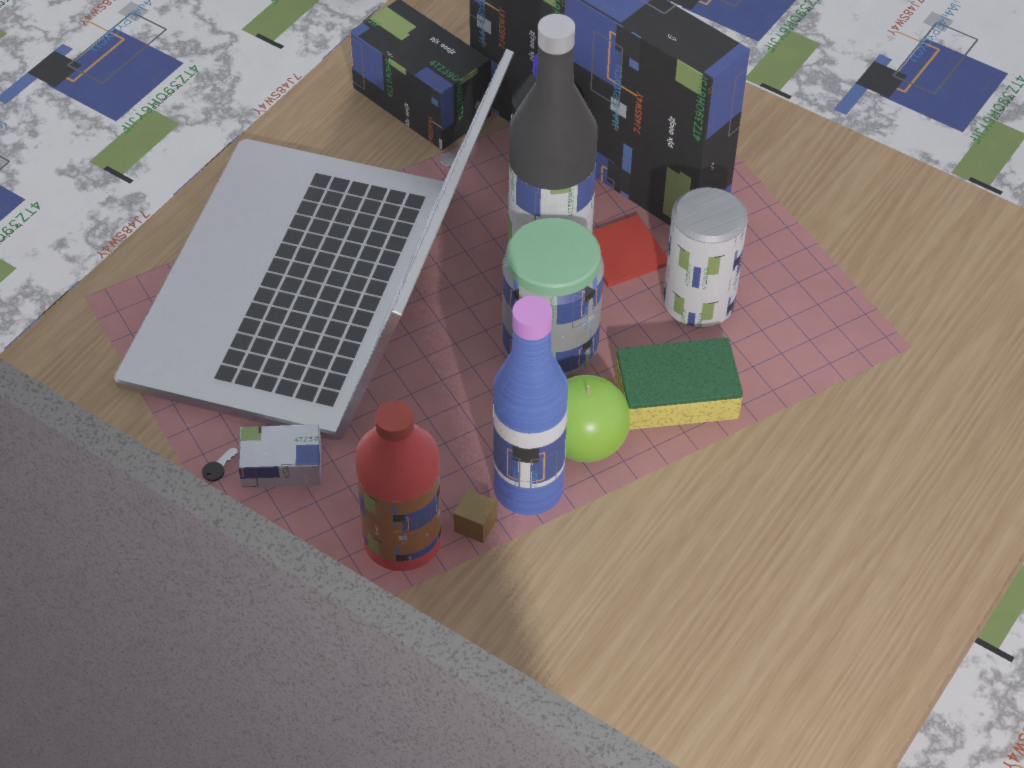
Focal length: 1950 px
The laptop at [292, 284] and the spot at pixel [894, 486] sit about 1.9 ft from each other.
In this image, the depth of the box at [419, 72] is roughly 6.2 ft.
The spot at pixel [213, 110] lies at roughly 9.9 ft from the camera.
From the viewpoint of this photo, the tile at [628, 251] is 6.0 ft away.
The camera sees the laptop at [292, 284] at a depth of 5.9 ft.
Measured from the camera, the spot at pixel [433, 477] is 5.0 ft away.
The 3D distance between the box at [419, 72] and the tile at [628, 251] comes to 0.9 ft.
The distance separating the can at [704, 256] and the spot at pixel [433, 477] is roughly 1.1 ft.
